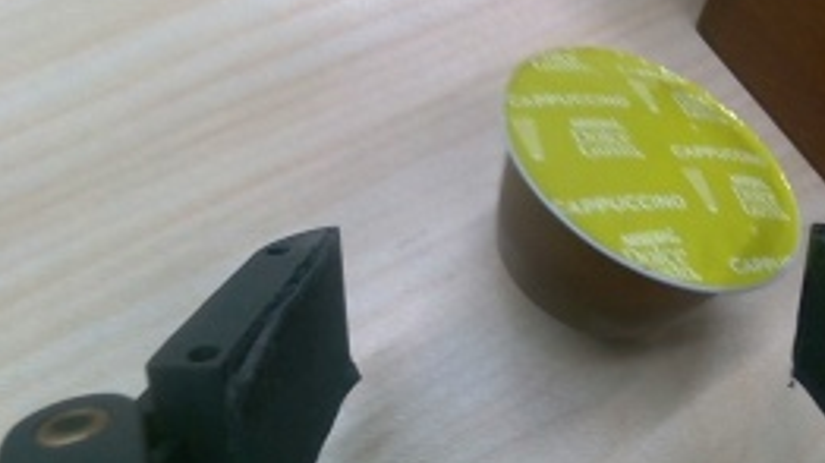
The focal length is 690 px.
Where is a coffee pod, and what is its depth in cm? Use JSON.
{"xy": [647, 209], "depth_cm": 11.0}
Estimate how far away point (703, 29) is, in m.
0.163
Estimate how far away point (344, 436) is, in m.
0.124
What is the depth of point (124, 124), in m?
0.146
